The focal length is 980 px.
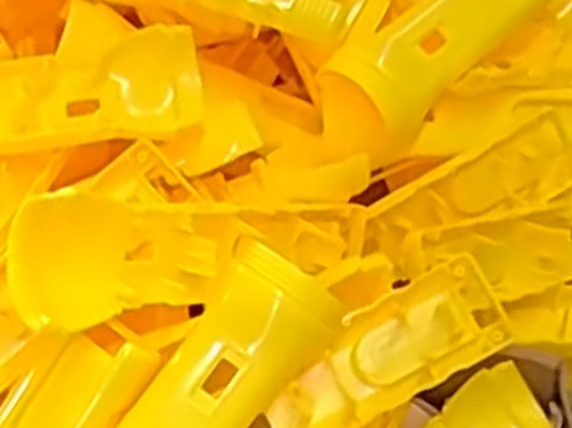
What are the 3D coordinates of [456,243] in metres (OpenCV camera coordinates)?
(0.077, 0.013, 0.441)

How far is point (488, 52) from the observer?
49.6 cm

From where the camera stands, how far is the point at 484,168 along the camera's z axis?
470mm

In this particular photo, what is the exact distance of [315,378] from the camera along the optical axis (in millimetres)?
403

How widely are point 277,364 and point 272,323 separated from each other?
0.017 meters

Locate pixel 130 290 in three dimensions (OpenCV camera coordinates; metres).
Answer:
(-0.060, 0.030, 0.385)

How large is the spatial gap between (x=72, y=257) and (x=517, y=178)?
22.2cm

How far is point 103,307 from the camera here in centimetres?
38.2

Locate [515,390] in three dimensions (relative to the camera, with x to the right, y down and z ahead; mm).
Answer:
(100, 77, 419)

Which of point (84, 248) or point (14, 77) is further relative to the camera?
point (14, 77)

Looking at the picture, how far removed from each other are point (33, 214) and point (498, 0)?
258 mm

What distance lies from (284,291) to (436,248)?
3.75 inches

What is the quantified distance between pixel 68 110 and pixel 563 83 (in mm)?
246

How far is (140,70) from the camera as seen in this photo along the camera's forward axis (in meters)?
0.438

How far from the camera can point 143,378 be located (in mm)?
377

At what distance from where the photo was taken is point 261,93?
49.6 centimetres

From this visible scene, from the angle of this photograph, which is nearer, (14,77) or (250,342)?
(250,342)

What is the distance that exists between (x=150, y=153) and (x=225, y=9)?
7.5 cm

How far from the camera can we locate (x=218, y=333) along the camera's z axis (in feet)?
1.230

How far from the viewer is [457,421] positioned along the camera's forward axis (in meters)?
0.419
